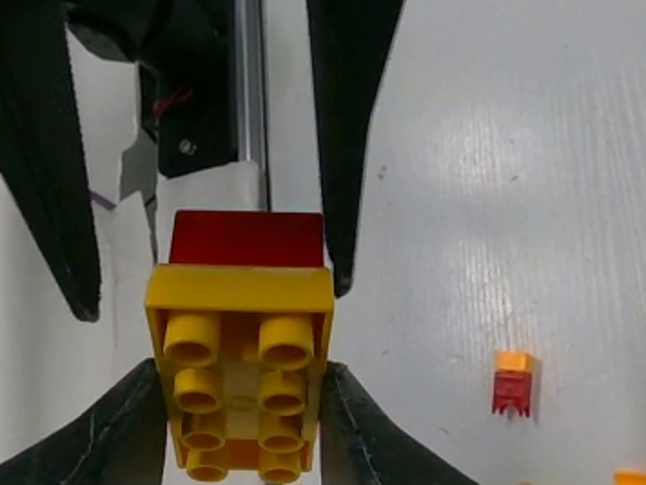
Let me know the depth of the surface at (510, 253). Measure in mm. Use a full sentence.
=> The z-distance from the camera to the surface at (510, 253) is 410 mm.
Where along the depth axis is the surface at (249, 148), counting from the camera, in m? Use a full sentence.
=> The surface at (249, 148) is at a depth of 0.517 m.
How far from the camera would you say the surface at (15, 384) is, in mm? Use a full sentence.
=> The z-distance from the camera to the surface at (15, 384) is 603 mm.
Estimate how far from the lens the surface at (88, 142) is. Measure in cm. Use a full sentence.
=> The camera is separated from the surface at (88, 142) by 63.2 cm.
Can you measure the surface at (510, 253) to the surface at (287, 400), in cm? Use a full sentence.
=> The straight-line distance between the surface at (510, 253) and the surface at (287, 400) is 29.9 cm.
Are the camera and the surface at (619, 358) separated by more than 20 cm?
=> yes
